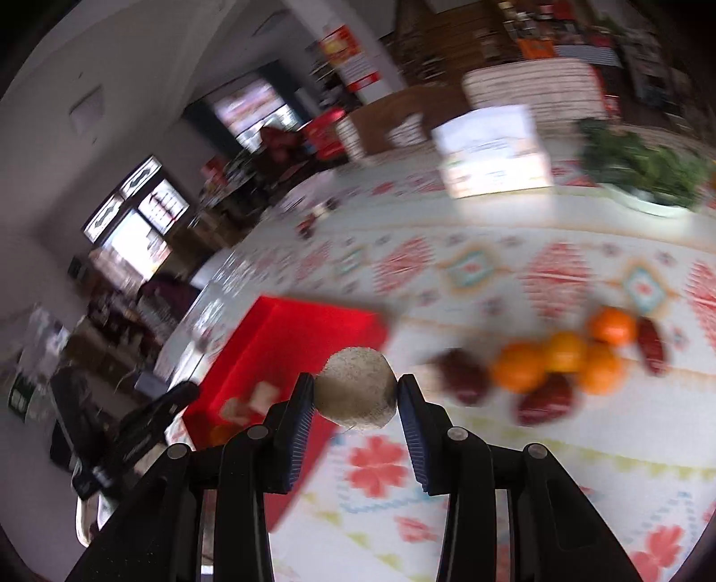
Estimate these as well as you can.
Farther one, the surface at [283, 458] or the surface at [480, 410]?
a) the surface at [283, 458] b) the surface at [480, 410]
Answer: b)
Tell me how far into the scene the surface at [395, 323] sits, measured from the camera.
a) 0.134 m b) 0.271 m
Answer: b)
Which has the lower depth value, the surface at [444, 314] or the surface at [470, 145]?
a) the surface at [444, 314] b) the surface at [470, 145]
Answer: a)
